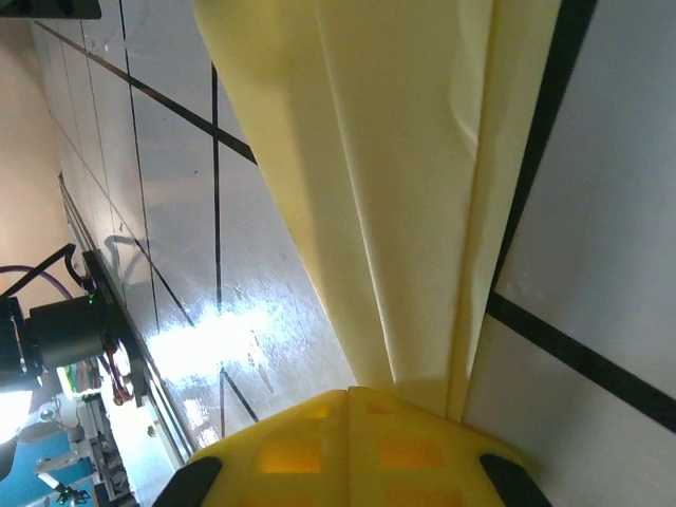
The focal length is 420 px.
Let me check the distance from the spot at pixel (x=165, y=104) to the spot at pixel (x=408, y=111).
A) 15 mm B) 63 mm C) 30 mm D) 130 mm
D
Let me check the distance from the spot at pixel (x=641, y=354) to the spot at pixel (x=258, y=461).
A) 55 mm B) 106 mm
A
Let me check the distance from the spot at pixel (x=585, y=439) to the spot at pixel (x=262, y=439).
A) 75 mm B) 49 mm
B
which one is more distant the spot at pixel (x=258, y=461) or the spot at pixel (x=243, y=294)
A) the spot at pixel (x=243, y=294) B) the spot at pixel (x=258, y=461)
A
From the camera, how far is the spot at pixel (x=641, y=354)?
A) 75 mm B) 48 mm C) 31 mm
B
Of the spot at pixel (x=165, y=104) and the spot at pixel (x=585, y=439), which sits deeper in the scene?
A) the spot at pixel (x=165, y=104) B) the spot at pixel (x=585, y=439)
A
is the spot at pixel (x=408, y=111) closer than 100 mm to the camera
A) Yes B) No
A
